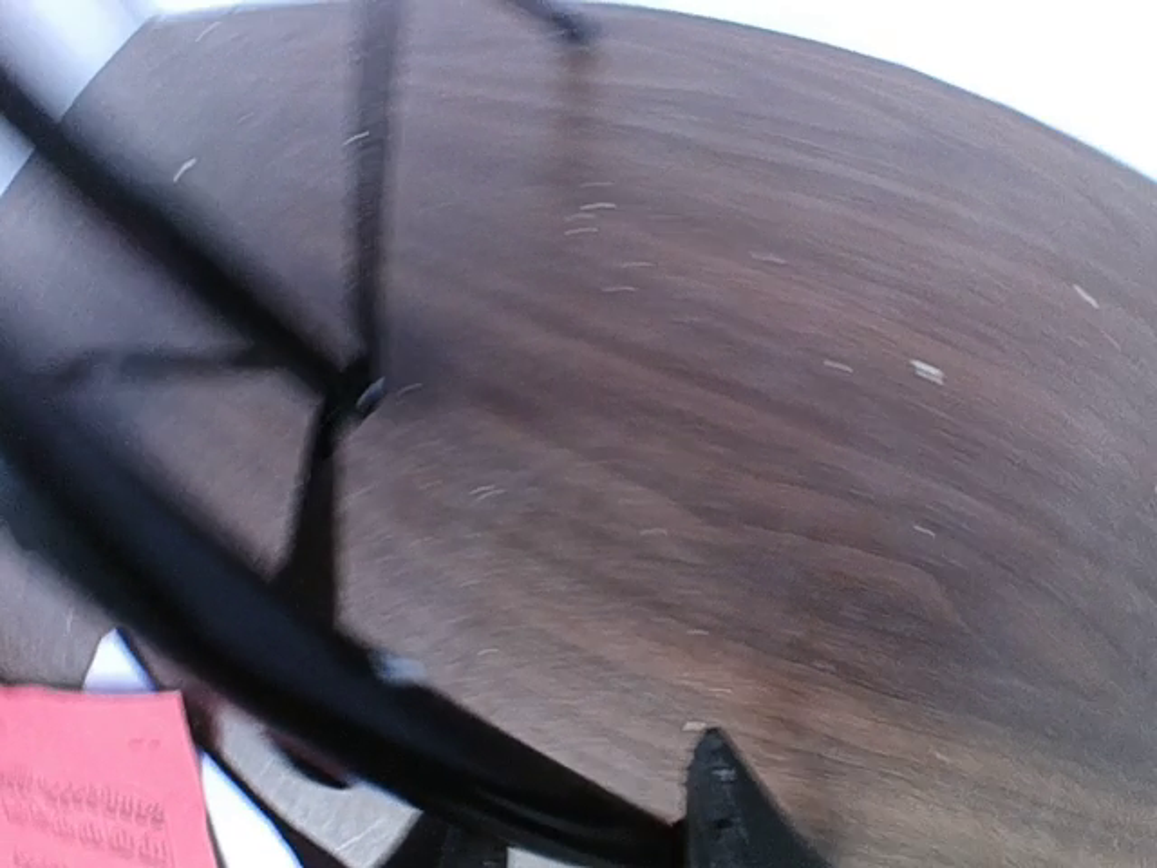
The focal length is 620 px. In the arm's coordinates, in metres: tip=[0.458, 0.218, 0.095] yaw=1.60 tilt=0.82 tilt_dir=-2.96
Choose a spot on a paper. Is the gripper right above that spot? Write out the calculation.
Paper: at (111, 805)
Spot straight below the gripper: (641, 721)
Gap right in the picture ≈ -0.227 m
Gap up in the picture ≈ -0.065 m
Picture right, in the arm's axes = (cos(yaw), sin(yaw)) = (cos(1.60), sin(1.60)) = (-0.029, 1.000)
Picture up, in the arm's axes = (-sin(yaw), cos(yaw)) = (-1.000, -0.029)
Move = gap right · picture right + gap up · picture up = -0.227 · (-0.029, 1.000) + (-0.065) · (-1.000, -0.029) = (0.072, -0.225) m
New position = tip + move = (0.458, 0.218) + (0.072, -0.225) = (0.530, -0.007) m
Distance to move = √(0.072² + (-0.225)²) = 0.236 m
Lined up (within 0.02 m)? 0.236 ≥ 0.02, so no
